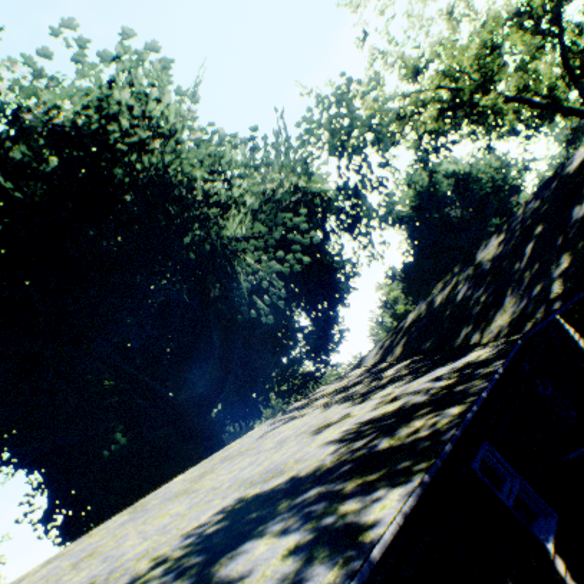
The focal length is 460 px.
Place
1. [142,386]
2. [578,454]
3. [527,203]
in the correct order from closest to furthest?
[578,454] < [527,203] < [142,386]

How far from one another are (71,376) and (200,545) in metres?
15.3

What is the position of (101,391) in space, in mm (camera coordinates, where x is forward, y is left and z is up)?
(20967, 9197, -4796)

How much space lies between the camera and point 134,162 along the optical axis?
629 inches

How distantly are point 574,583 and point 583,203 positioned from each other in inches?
290

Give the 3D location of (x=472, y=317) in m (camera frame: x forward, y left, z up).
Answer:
(10.91, -4.11, -0.68)

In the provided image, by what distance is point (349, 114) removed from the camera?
21331 millimetres

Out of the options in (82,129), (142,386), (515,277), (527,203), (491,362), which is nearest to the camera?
(491,362)

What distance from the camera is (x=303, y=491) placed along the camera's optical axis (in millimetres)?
4808

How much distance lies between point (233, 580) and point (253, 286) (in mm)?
20654

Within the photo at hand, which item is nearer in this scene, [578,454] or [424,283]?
[578,454]

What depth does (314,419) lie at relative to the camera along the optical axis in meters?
9.27

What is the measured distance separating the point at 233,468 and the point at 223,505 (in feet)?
7.51

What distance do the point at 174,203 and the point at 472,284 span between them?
9.54 meters

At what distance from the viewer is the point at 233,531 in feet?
14.6

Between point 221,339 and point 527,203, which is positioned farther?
point 221,339

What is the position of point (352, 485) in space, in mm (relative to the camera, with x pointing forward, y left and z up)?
(4336, -586, -1918)

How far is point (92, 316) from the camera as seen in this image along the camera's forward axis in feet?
50.8

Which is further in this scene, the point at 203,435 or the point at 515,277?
the point at 203,435

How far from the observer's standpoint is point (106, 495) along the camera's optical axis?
20.6m

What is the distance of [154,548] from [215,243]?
1294 centimetres

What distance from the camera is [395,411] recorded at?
22.3 feet

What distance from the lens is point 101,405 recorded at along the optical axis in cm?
1841
